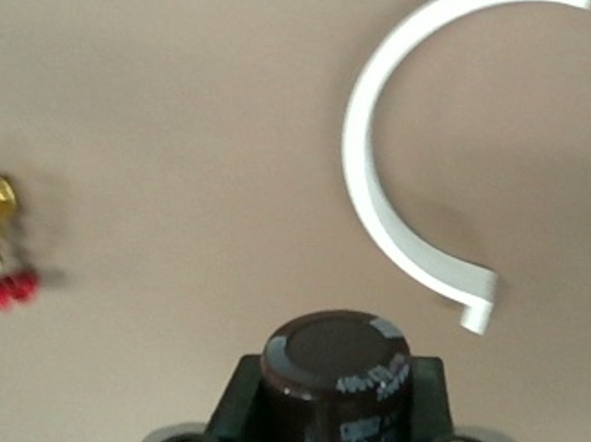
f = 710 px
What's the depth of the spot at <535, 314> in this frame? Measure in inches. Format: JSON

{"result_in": 14.9}

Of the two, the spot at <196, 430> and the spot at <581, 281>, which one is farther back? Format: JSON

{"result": "spot at <581, 281>"}

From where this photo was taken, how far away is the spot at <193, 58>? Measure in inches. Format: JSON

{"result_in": 14.1}

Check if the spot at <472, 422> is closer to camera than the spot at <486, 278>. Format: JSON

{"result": false}

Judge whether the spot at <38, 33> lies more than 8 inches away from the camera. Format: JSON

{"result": true}

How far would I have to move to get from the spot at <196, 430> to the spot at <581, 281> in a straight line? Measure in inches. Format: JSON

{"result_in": 11.3}

